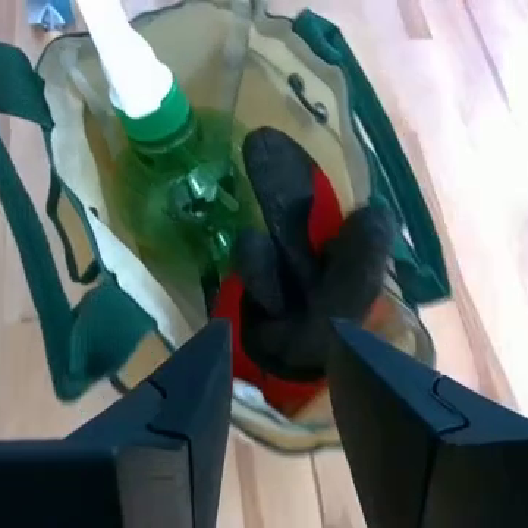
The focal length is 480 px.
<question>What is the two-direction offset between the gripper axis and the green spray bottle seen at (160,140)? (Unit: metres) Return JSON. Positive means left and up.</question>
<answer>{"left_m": 0.046, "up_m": 0.033}</answer>
